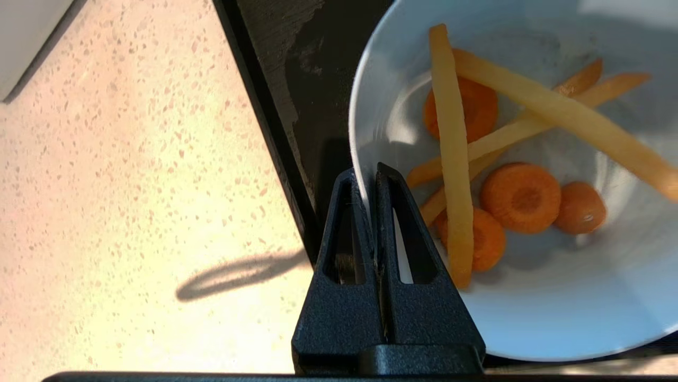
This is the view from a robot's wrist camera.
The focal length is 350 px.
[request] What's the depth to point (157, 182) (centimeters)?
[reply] About 20.9 centimeters.
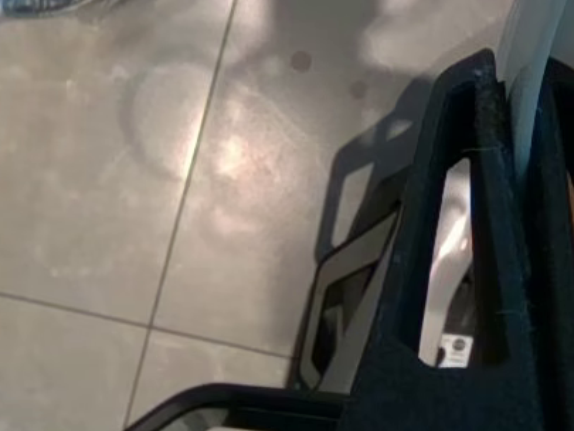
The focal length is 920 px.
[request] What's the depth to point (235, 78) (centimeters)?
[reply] About 109.6 centimeters.
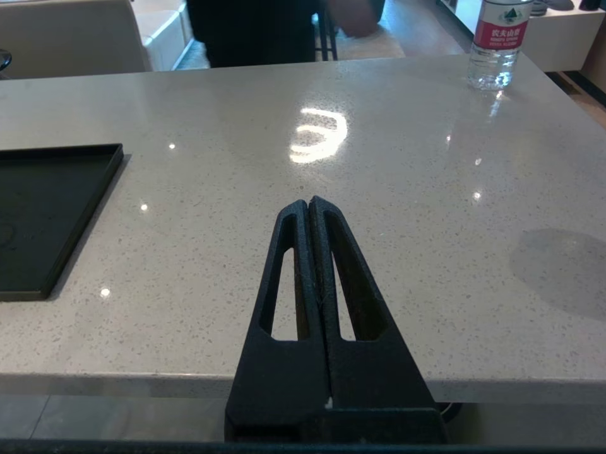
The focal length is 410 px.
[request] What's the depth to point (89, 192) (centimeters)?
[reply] About 45.9 centimeters.
